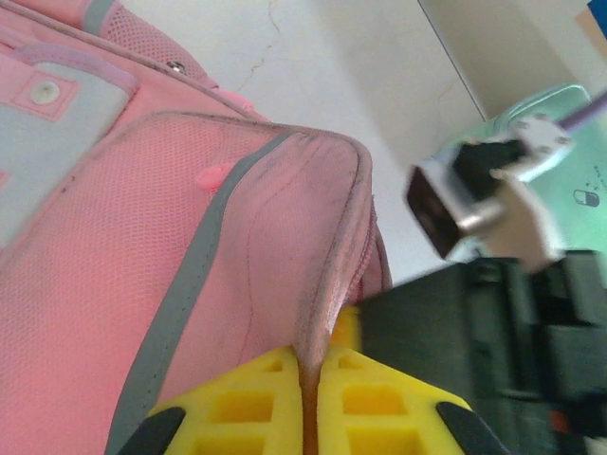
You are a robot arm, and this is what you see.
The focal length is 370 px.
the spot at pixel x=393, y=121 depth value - 43.7 cm
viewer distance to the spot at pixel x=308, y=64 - 40.5 cm
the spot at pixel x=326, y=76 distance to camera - 41.1 cm
